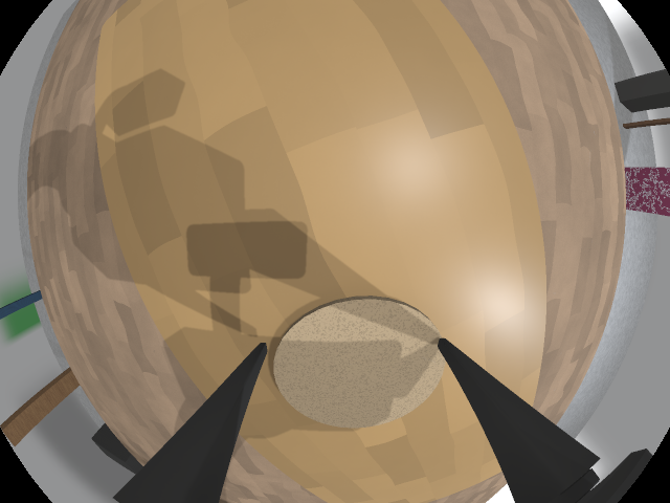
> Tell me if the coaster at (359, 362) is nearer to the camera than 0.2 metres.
Yes
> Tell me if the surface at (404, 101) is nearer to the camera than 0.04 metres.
No
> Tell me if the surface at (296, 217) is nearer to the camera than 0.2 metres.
Yes
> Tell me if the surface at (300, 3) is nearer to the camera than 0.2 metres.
Yes
